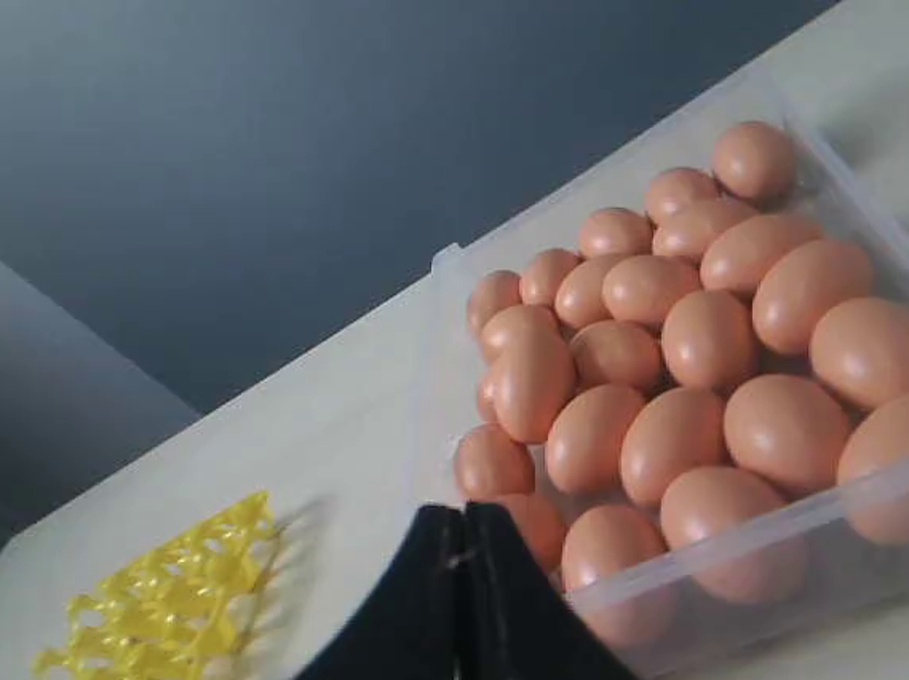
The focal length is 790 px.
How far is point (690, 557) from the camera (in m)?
0.245
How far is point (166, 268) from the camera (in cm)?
108.2
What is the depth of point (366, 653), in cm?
7.6
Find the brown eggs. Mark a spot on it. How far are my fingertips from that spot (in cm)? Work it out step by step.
Where the fingertips would meet: pixel (465, 558), depth ≈ 12.0 cm
Brown eggs: pixel (711, 337), depth ≈ 34.7 cm
Ahead = object depth - fingertip depth = 34.7 - 12.0 = 22.7 cm
Right of the fingertips ≈ 10.7 cm
Down from the fingertips ≈ -3.7 cm
Total distance = √(ahead² + right² + down²) = √(22.7² + 10.7² + (-3.7)²) = 25.4 cm
